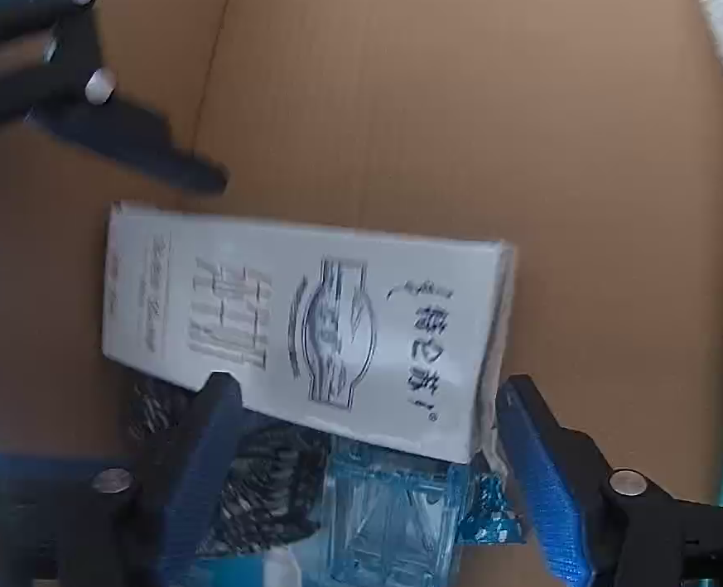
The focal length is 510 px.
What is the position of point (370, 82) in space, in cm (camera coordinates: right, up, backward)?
(0.3, 7.8, -17.8)

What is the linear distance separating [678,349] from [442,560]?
0.09 meters

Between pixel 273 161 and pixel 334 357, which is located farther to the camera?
pixel 273 161

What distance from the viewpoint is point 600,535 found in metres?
0.07

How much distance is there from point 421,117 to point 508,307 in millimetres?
83

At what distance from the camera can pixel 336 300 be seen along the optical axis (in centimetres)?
12.9

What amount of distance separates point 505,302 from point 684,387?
0.07m

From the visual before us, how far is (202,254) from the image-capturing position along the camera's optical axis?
5.72 inches

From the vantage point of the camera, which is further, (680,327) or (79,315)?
(79,315)

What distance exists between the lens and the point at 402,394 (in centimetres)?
12.2

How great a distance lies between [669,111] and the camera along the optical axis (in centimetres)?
13.6

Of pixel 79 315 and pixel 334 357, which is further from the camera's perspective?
pixel 79 315

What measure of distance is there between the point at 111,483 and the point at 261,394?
0.07 m

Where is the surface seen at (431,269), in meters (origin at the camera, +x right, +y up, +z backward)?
(0.016, 0.006, -0.119)

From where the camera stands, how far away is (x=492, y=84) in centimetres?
16.0

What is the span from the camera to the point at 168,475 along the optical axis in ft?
0.25

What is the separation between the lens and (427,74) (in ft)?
0.56

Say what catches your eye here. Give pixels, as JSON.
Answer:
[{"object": "clear blue plastic container", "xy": [382, 560]}]
